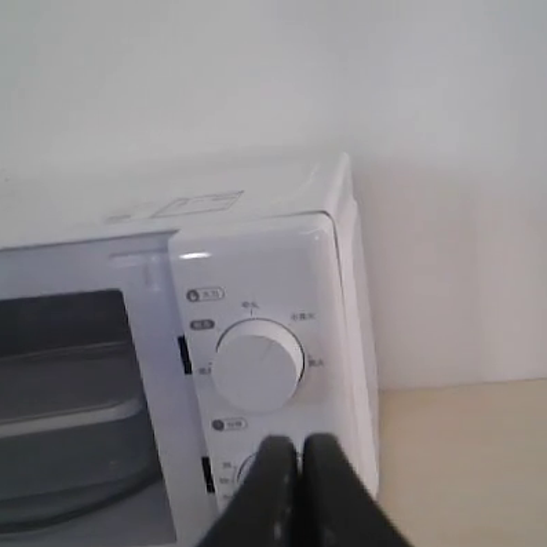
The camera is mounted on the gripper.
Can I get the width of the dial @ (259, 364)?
Roughly 4.4cm.
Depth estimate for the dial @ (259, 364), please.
Somewhere near 33.5cm.
